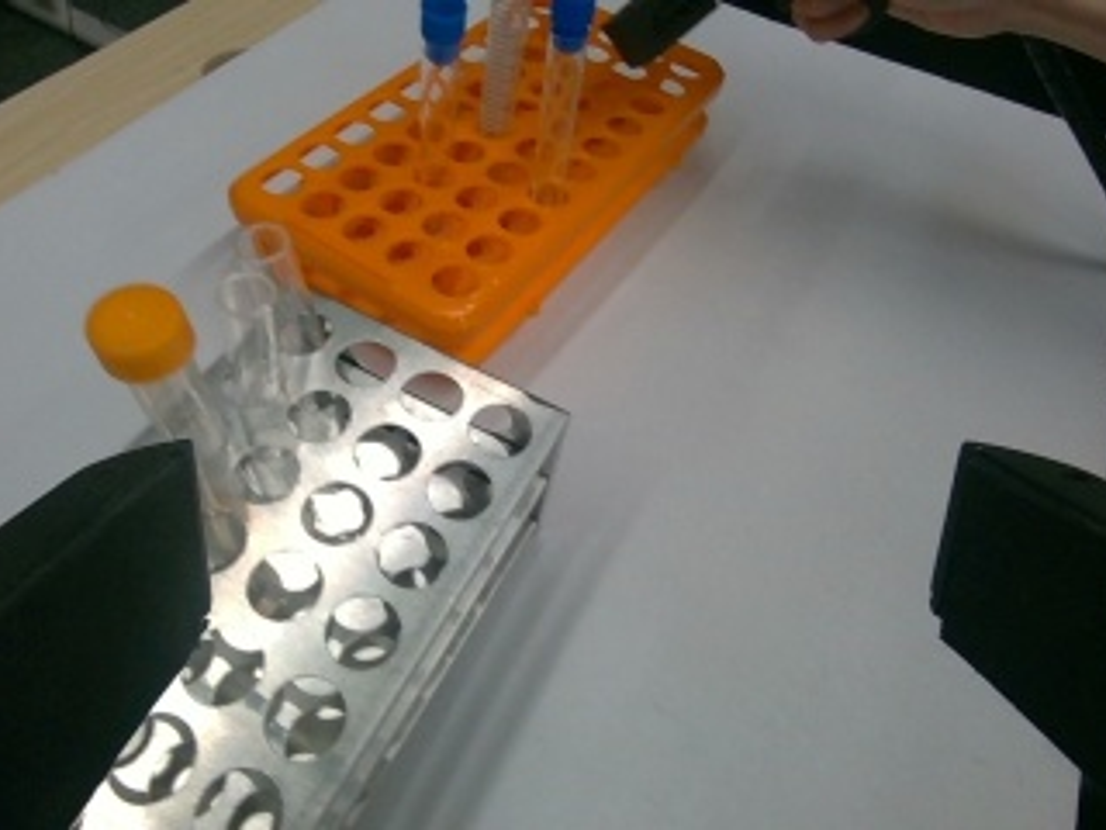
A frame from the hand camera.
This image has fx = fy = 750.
**Question:** Which object has less sideways clearance from the picture's left border, the blue-capped tube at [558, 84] or the orange cap at [136, 323]?
Options: the blue-capped tube | the orange cap
**Answer:** the orange cap

**Question:** To pan the camera from the orange cap at [136, 323] toward the blue-capped tube, which way should it turn, left or right?
Options: left | right
**Answer:** right

**Question:** A curtain is raised over the photo from its bottom edge. Which of the orange cap at [136, 323] or the blue-capped tube gets covered first?
Options: the blue-capped tube | the orange cap
**Answer:** the orange cap

**Question:** If this photo were rotated 180 degrees, which would then sit nearer the bottom edge, the orange cap at [136, 323] or the blue-capped tube?
Options: the blue-capped tube | the orange cap
**Answer:** the blue-capped tube

**Question:** Starting at the camera, which would the arm touch after the shorter straight move, the blue-capped tube or the orange cap at [136, 323]?
Options: the blue-capped tube | the orange cap
**Answer:** the orange cap

